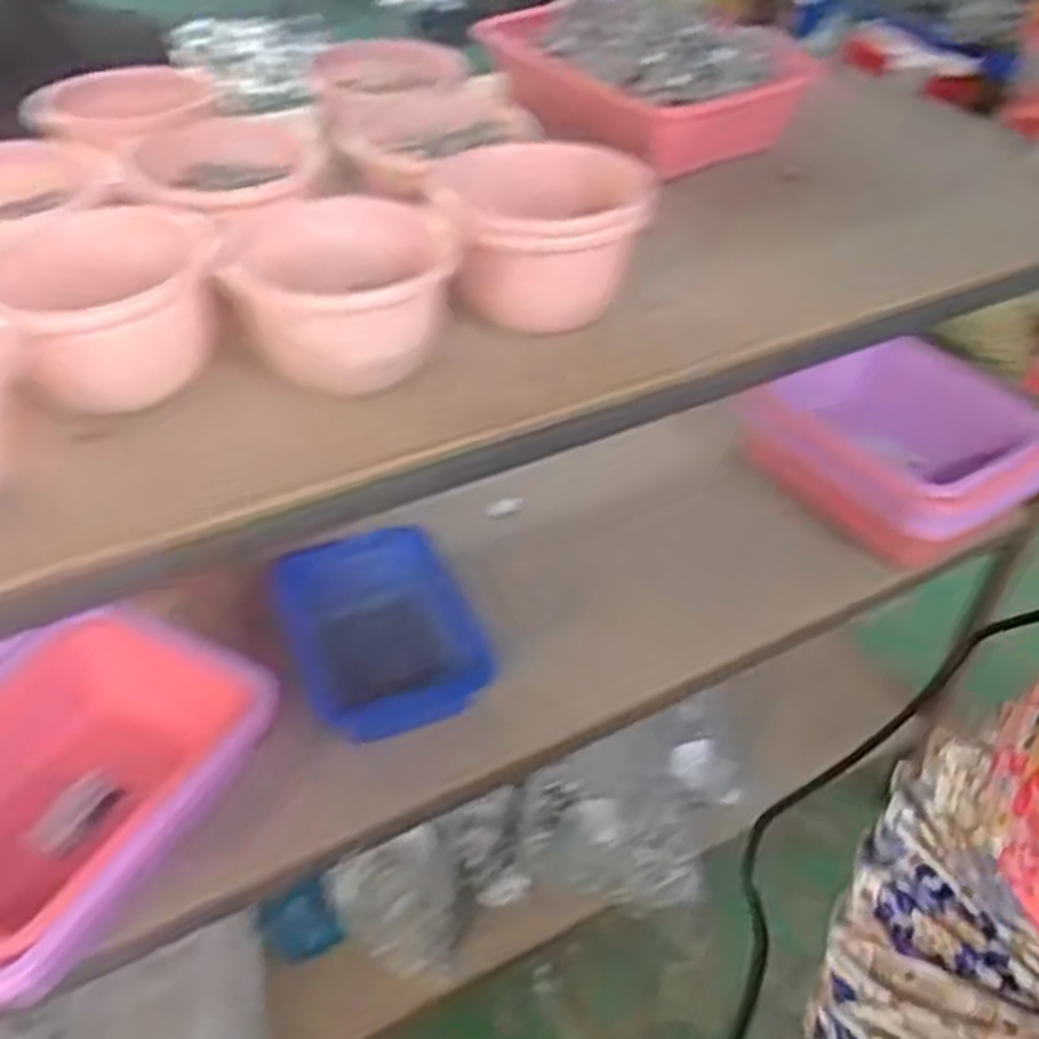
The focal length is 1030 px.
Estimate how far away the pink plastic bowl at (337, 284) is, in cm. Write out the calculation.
Edge pixels: (213, 270), (455, 270)
Physical span ≈ 16.3 cm
Apparent span = 455 - 213 = 242 px
Distance = focal length · physical span / apparent span = 1030 · 16.3 / 242 = 69.4 cm
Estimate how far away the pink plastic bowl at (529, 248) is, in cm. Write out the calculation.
Edge pixels: (427, 195), (657, 195)
Physical span ≈ 17.2 cm
Apparent span = 657 - 427 = 230 px
Distance = focal length · physical span / apparent span = 1030 · 17.2 / 230 = 77.0 cm
